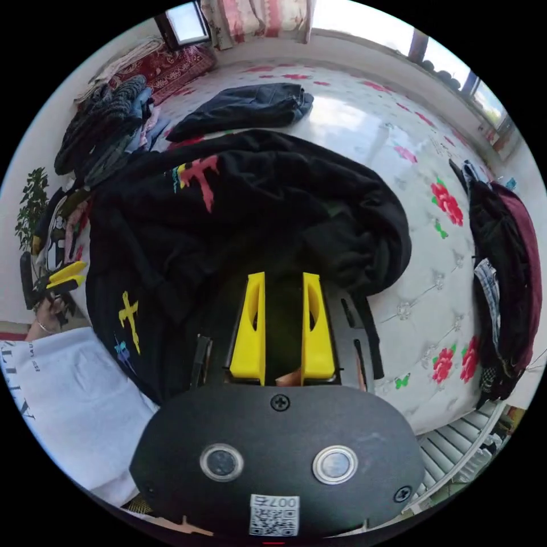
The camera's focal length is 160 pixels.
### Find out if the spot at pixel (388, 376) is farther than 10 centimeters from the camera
Yep

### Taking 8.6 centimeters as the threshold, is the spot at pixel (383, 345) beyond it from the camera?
Yep

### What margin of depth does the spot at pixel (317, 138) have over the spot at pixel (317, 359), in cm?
20.7 centimeters

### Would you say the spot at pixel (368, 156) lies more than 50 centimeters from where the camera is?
Nope

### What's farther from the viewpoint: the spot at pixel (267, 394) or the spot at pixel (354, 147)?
The spot at pixel (354, 147)

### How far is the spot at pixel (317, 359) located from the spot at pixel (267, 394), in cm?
2.7 centimeters

